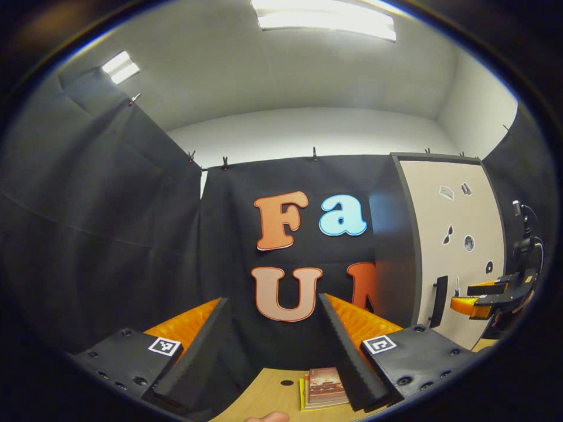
How much farther into the scene does the spot at x=409, y=139 lie than the spot at x=405, y=155?
a. 751 mm b. 1772 mm c. 1154 mm d. 489 mm

c. 1154 mm

How much farther into the scene does the spot at x=318, y=211 lie than the spot at x=364, y=274?
a. 193 mm b. 285 mm

a. 193 mm

How much farther into the scene does the spot at x=252, y=150 lie than the spot at x=175, y=196?
a. 1615 mm b. 1064 mm

b. 1064 mm

what depth is the spot at x=196, y=299 at
a. 1002 mm b. 358 mm c. 504 mm d. 711 mm

d. 711 mm

Distance between the spot at x=409, y=139 and the spot at x=318, y=211 please
a. 4953 mm b. 2909 mm c. 1709 mm d. 8432 mm

c. 1709 mm

